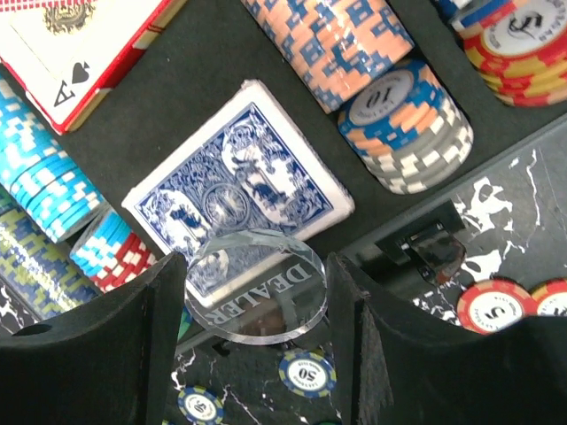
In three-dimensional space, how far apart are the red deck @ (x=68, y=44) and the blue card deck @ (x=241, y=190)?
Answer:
Approx. 3.8 inches.
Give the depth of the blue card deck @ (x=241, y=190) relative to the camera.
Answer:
Approx. 6.5 inches.
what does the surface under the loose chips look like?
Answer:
it's dark with white, marble-like veins and patches.
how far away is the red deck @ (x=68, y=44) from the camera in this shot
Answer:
Approx. 6.3 inches.
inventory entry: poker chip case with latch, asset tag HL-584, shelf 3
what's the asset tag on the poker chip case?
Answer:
HL-584
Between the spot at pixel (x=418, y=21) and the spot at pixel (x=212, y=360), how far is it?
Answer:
Approx. 10.1 inches.
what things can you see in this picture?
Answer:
there are stacks of poker chips, some loose chips, a blue-backed deck of cards, a red and white card box, a clear dealer button, a case with a latch and black gripper fingers.
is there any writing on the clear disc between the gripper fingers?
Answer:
yes, there is
